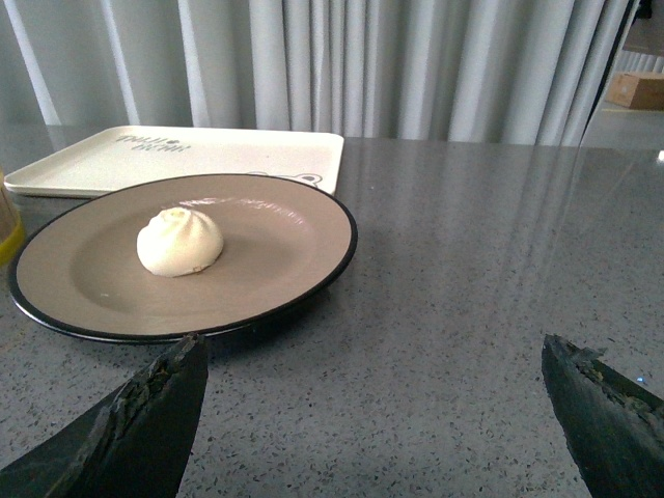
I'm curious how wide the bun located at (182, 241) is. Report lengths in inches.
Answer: 2.2
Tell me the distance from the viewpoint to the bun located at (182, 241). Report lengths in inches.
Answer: 10.8
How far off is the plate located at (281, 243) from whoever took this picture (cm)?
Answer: 32.1
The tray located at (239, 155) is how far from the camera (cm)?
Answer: 60.4
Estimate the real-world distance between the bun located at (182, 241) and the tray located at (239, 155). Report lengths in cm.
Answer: 35.9
